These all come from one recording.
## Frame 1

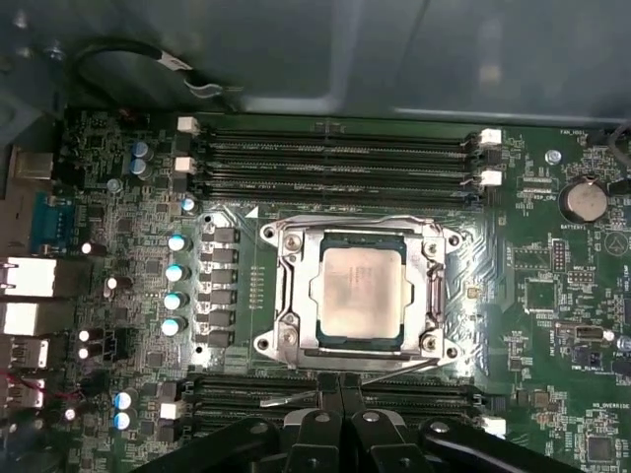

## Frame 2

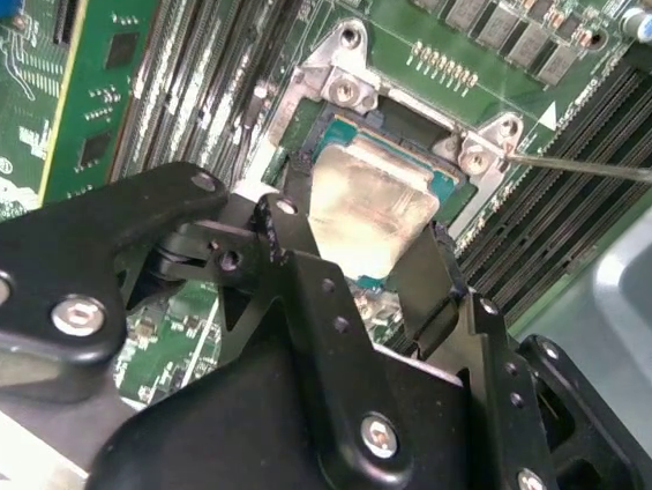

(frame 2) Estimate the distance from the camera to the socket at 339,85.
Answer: Roughly 12.8 centimetres
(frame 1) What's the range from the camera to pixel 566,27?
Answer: Roughly 13.1 centimetres
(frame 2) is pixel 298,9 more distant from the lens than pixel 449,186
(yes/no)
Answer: No
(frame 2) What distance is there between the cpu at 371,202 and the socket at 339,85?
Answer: Roughly 3.7 centimetres
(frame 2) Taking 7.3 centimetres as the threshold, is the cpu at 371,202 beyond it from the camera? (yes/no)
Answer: Yes
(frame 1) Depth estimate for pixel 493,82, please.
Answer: Roughly 16.9 centimetres
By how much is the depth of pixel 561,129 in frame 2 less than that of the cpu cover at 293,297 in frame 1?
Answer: 5.1 centimetres
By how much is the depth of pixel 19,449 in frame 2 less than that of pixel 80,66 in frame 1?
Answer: 10.1 centimetres
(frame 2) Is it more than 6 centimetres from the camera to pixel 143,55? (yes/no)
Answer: Yes
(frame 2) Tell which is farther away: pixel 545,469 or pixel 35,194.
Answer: Pixel 35,194
